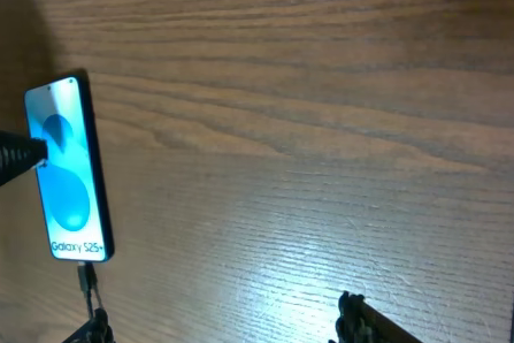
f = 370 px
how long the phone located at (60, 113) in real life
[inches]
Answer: ~6.1 in
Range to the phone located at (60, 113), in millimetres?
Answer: ~312 mm
